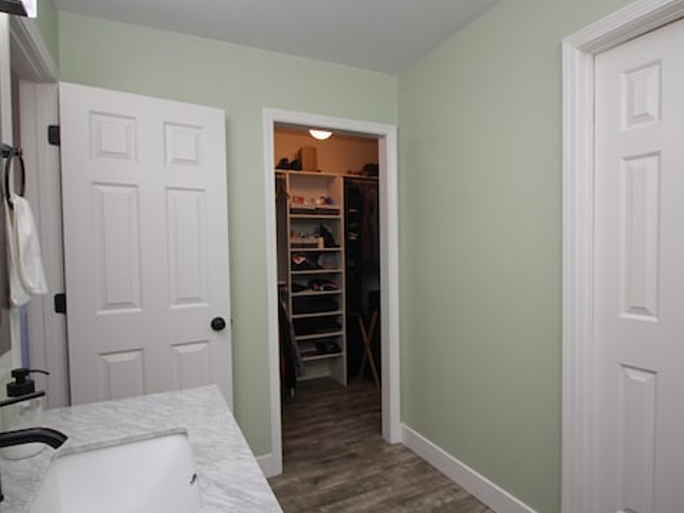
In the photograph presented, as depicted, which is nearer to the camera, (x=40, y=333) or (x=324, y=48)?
(x=40, y=333)

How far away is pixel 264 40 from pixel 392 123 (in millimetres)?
930

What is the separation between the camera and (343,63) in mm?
2672

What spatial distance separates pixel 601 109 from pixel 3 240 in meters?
2.02

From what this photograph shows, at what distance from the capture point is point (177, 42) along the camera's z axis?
7.68 ft

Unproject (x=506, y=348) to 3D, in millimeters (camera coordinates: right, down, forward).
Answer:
(807, 451, 1931)

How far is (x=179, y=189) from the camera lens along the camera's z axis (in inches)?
86.5

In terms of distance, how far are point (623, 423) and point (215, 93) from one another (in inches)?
100

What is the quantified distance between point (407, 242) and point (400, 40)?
1.20m

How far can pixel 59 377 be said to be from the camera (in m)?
2.03

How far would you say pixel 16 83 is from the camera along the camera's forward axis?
1992mm

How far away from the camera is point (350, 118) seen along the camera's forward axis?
2.70 m

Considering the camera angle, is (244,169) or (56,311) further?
(244,169)

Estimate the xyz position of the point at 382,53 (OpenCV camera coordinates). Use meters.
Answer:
(0.25, -1.22, 2.52)

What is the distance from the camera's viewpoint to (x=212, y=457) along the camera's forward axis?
38.3 inches

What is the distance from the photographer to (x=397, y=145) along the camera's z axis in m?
2.84

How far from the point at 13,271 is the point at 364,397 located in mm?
2980

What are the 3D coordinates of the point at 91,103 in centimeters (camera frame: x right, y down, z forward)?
(-114, -70, 204)

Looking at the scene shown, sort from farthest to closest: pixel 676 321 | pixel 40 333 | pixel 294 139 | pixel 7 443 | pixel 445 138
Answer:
pixel 294 139 > pixel 445 138 > pixel 40 333 > pixel 676 321 > pixel 7 443

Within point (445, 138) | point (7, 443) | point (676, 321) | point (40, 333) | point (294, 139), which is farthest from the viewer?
point (294, 139)

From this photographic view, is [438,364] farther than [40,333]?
Yes

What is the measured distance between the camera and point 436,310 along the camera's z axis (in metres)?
2.48

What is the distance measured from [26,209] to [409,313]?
2.08 metres
